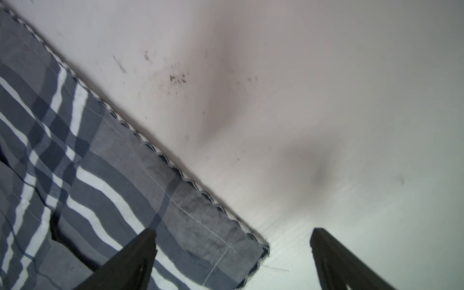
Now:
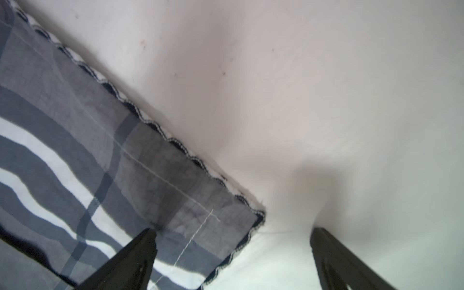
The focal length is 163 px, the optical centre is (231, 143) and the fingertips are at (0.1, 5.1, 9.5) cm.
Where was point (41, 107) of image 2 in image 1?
[115, 166]
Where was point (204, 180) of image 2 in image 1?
[224, 221]
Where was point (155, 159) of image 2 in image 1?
[191, 206]
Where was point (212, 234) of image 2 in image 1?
[231, 262]
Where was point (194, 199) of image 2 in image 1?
[217, 234]
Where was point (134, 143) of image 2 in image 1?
[178, 195]
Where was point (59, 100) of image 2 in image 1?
[127, 162]
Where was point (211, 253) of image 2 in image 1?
[230, 277]
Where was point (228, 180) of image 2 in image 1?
[241, 221]
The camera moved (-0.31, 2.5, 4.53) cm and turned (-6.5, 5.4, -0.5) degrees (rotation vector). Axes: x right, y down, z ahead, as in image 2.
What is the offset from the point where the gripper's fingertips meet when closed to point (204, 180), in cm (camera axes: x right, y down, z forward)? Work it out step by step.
Match in image 1: (224, 221)
Lens distortion: small, but non-square pixels can throw off triangulation
Depth by eye ≈ 9.9 cm
Right of the camera = (x − centre x) × depth / focal length = (204 − 231) × 9.9 / 163 = -1.6 cm
Down from the camera = (y − centre y) × depth / focal length = (180 − 143) × 9.9 / 163 = 2.2 cm
Offset = (right, down, depth) − fingertips = (-1.6, 2.2, 9.9) − (0.1, 5.1, 9.5) = (-1.7, -2.9, 0.4) cm
Between the fingers? no
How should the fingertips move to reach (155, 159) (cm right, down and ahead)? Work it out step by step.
Match in image 1: (191, 206)
Lens distortion: small, but non-square pixels can throw off triangulation
Depth by eye ≈ 10.1 cm
Right of the camera = (x − centre x) × depth / focal length = (155 − 231) × 10.1 / 163 = -4.7 cm
Down from the camera = (y − centre y) × depth / focal length = (159 − 143) × 10.1 / 163 = 1.0 cm
Offset = (right, down, depth) − fingertips = (-4.7, 1.0, 10.1) − (0.1, 5.1, 9.5) = (-4.8, -4.1, 0.6) cm
Between the fingers? no
